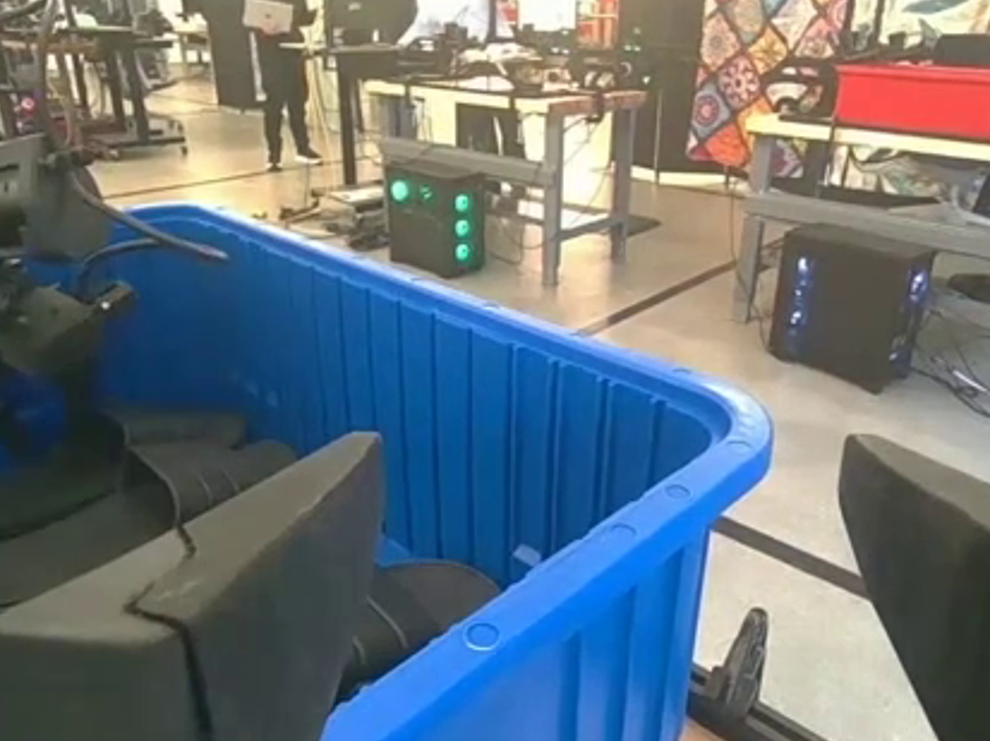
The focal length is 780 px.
What is the separation between the fingertips and the bin at (x=574, y=454)? From the fingertips, the distance to the bin at (x=574, y=454) comes to 29.2 centimeters.
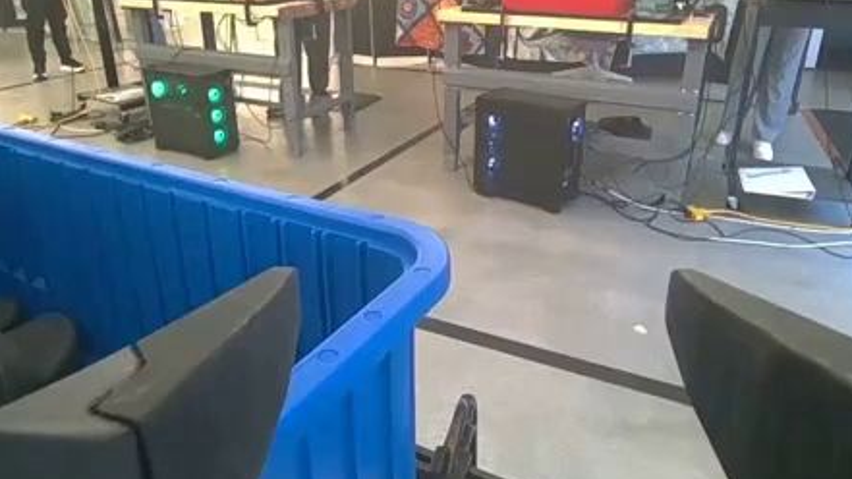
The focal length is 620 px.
What is the separation between the fingertips and the bin at (x=118, y=238)? From the fingertips, the distance to the bin at (x=118, y=238) comes to 43.4 centimeters.
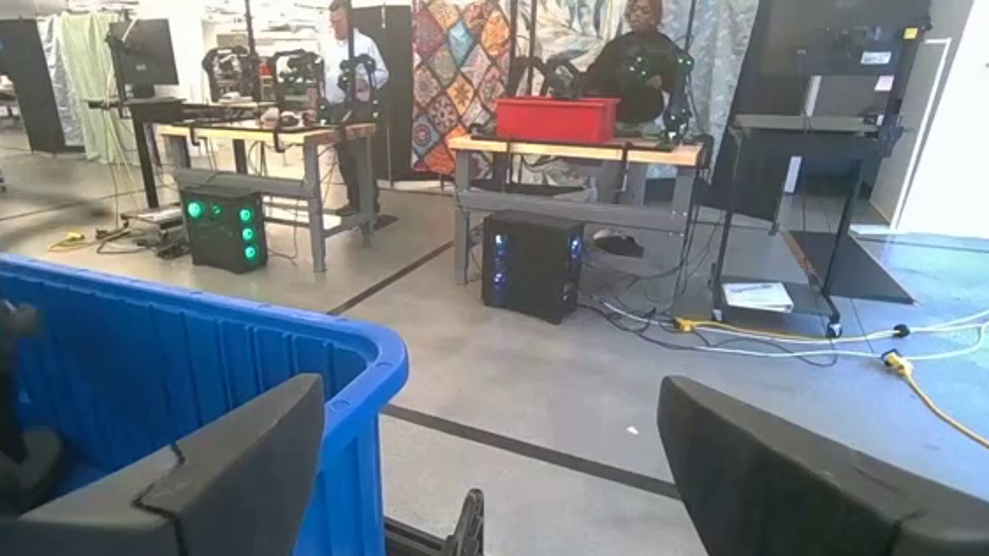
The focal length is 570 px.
What is the separation between the fingertips and the bin at (x=150, y=354)? From the fingertips, the distance to the bin at (x=150, y=354) comes to 43.3 centimeters.
